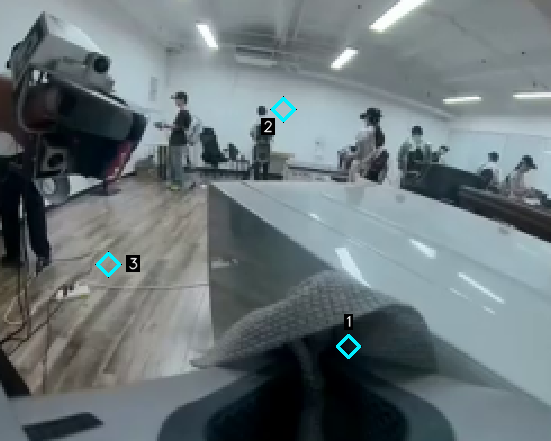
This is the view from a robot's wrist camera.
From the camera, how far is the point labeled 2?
About 5.29 m
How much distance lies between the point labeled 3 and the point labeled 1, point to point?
About 2.28 m
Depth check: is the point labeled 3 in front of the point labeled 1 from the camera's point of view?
Nope
